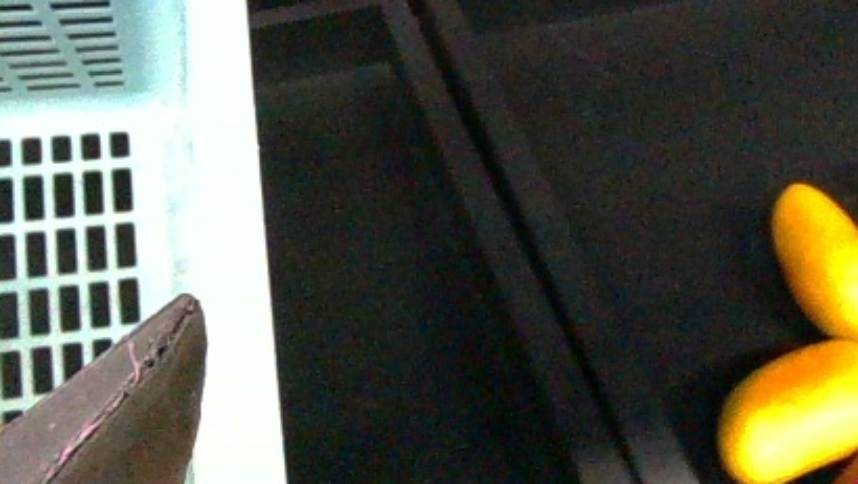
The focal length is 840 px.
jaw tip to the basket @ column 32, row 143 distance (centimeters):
37.6
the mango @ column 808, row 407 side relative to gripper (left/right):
right
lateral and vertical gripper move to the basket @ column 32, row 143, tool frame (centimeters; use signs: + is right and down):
-22.5, +13.1
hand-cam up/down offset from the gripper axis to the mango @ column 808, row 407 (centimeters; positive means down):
+28.6
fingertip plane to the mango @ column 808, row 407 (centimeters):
25.0
